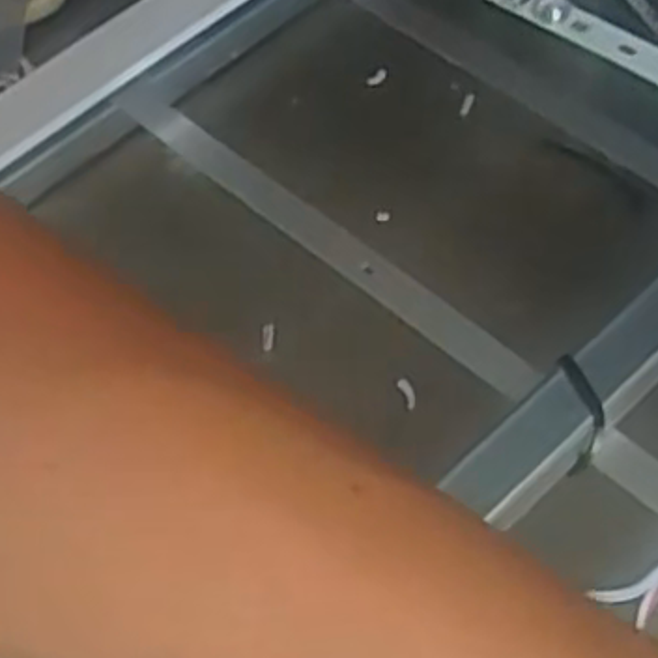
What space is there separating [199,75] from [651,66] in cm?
24.4

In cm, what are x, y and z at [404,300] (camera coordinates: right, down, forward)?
(2.5, -0.9, 39.6)

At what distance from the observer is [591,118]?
0.427 metres

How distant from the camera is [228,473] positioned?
0.174 meters

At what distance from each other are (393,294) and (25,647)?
0.233m

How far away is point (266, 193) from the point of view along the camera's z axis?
422 millimetres

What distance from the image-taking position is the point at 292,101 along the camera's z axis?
57.2 cm

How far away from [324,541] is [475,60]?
1.039 ft

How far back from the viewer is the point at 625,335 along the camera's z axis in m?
0.349

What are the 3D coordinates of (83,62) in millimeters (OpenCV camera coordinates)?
(-90, -98, 447)

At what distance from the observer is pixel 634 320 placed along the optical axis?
350mm

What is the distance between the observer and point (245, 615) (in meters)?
0.174

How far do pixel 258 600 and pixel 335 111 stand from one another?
0.420 m

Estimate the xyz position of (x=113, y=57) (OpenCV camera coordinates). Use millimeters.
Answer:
(-79, -100, 446)

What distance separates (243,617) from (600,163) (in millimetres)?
394

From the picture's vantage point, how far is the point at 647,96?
410 millimetres

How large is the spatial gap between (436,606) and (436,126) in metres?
0.405

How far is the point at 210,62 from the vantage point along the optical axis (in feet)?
1.902
